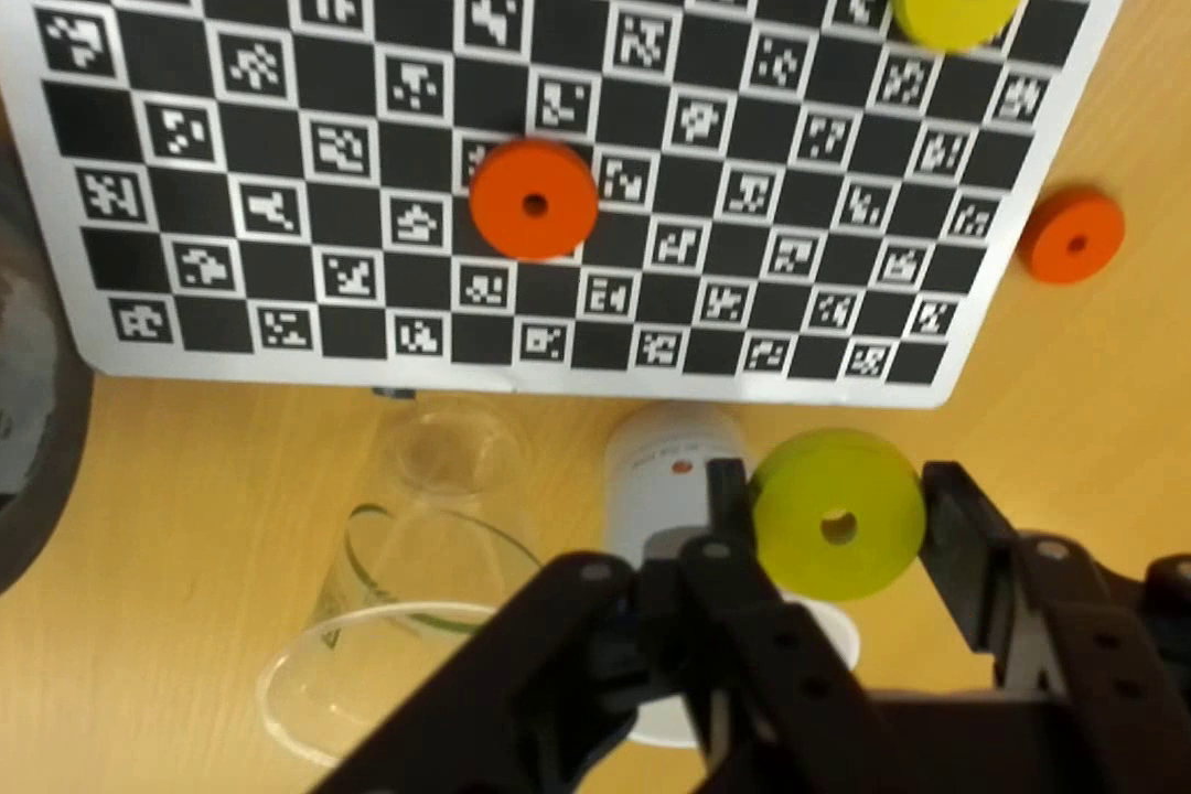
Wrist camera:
If the items were listed from top to bottom as they appear in the image, would the yellow circle at pixel (822, 527) come after the orange circle at pixel (533, 183)?
Answer:
yes
From the camera's perspective, is 'to the right of the yellow circle at pixel (822, 527)' a wrong description of where the orange circle at pixel (533, 183) is?
Answer:
yes
On which side should I place a label so it sits over the checkered board at pixel (258, 136), right or left?
Answer:
left
